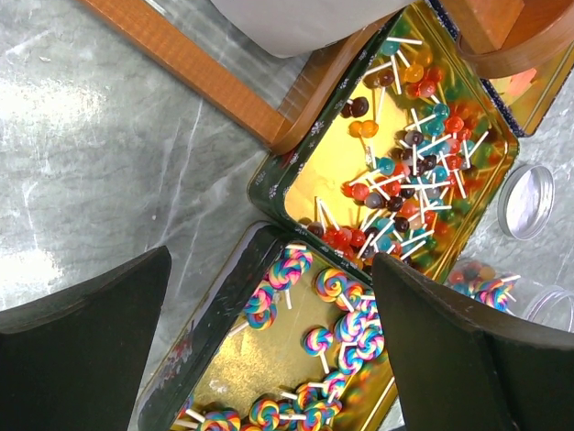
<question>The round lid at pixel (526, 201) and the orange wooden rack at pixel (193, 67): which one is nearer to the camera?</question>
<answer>The orange wooden rack</answer>
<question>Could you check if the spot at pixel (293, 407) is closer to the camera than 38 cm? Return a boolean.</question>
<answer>True</answer>
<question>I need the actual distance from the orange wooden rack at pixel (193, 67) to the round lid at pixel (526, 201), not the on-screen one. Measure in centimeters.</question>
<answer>Approx. 39.6 cm</answer>
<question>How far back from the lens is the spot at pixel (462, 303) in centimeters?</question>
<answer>Approx. 9.1 cm</answer>
